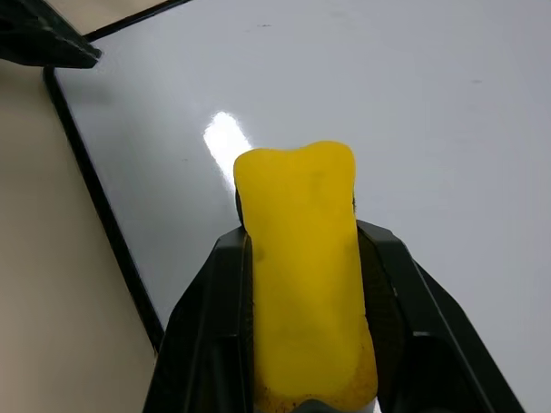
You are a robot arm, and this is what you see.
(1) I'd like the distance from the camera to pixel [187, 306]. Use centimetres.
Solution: Looks like 6.6 centimeters.
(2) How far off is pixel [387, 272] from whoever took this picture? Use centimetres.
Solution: It's about 7.1 centimeters away.
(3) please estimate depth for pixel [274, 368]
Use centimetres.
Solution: Roughly 7.6 centimeters from the viewpoint.
